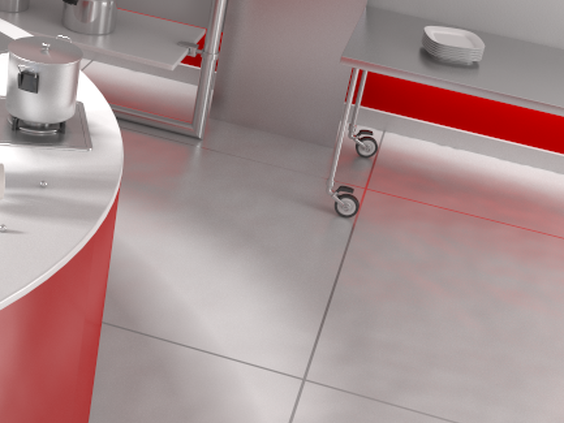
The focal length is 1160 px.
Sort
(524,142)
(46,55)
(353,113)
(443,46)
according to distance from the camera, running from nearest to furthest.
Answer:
(46,55) < (443,46) < (353,113) < (524,142)

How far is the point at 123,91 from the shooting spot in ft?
18.0

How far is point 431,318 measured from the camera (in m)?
4.18

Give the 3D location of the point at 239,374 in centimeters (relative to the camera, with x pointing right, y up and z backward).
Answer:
(-14, -51, -365)

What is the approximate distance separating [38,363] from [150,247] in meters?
1.81

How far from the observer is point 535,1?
4957 mm

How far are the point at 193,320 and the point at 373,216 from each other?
1197 mm

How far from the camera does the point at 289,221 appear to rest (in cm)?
462

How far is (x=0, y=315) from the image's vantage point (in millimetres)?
2223

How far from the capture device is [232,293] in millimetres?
4072

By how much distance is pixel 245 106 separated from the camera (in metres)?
5.33

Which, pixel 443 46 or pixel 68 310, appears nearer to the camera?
pixel 68 310

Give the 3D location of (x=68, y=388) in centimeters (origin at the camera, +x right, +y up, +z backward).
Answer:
(-50, -42, -268)

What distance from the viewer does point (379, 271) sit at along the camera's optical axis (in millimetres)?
4409

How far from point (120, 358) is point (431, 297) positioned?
1276mm

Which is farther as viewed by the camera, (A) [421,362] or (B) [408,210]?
(B) [408,210]

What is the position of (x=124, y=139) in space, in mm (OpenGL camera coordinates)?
(-690, 314, -5017)

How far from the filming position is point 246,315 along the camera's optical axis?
3962 millimetres

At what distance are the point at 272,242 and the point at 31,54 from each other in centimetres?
181

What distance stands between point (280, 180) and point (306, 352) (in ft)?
4.14

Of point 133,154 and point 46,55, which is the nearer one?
point 46,55

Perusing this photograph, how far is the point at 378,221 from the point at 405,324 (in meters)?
0.75

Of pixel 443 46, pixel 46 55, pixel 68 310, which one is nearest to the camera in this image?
pixel 68 310
